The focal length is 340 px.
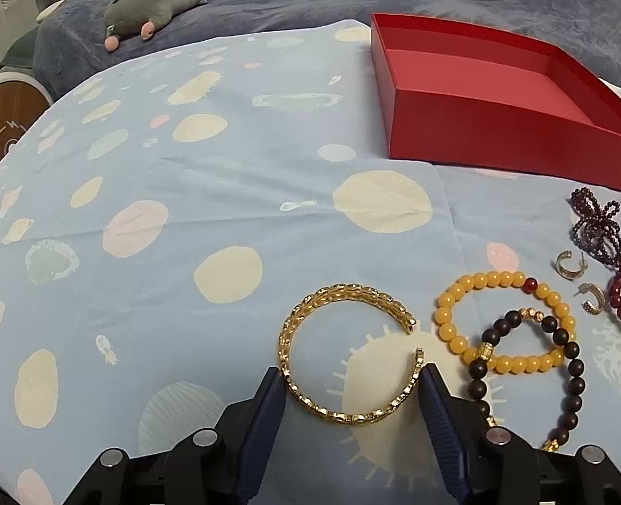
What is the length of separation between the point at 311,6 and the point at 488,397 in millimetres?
981

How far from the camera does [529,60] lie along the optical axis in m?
0.306

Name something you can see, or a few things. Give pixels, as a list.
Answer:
- dark bead bracelet (528, 372)
- orange bead bracelet (498, 364)
- gold chain cuff bracelet (343, 356)

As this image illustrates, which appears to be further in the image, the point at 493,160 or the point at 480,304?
the point at 493,160

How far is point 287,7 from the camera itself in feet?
2.515

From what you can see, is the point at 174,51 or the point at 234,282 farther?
the point at 174,51

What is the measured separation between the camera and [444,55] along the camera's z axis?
331 mm

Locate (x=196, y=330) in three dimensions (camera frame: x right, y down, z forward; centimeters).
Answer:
(-5.2, 3.4, 14.2)

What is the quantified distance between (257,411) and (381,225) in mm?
113

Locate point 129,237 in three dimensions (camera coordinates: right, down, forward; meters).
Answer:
(-0.110, -0.011, 0.183)

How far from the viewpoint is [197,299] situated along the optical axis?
0.500 feet

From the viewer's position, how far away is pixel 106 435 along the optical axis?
113mm

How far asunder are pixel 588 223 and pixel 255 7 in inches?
40.53

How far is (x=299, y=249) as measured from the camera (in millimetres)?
164

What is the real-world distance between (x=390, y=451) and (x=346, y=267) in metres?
0.084

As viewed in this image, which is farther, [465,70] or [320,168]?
[465,70]

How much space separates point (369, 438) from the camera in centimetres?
10.8

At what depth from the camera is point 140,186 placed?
0.213m
